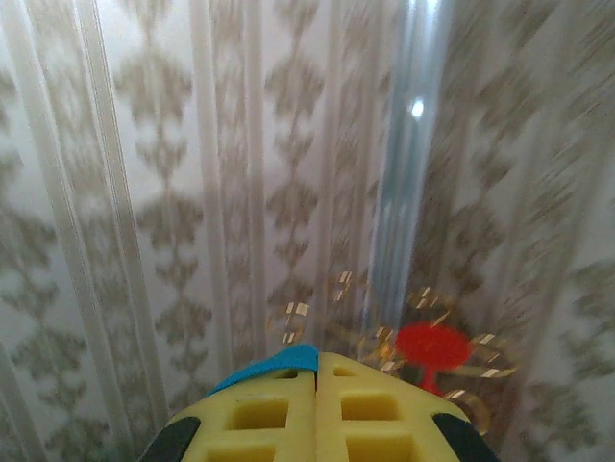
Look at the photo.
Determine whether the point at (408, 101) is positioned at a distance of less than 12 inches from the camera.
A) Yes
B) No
B)
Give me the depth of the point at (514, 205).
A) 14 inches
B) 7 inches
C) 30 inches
A)
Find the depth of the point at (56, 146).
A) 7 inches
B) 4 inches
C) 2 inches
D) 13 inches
D)
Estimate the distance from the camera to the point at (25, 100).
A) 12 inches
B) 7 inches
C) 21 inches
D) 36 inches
A)
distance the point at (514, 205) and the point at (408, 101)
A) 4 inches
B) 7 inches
B)
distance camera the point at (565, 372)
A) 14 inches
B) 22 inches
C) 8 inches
A)
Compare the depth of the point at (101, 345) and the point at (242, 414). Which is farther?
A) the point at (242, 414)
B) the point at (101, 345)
B)
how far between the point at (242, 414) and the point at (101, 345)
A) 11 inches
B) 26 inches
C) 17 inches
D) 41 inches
C)
